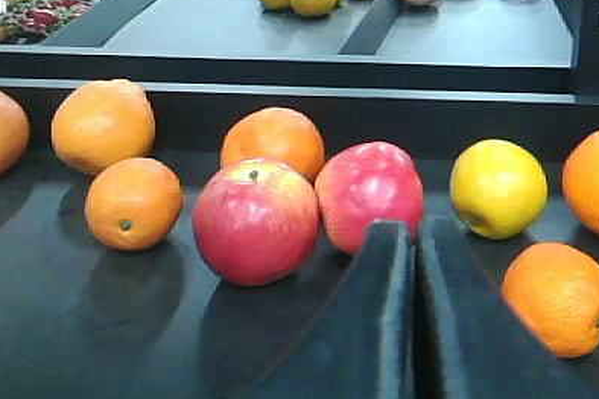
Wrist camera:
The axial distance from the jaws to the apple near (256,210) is thirty-eight centimetres.
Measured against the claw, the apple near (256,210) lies left.
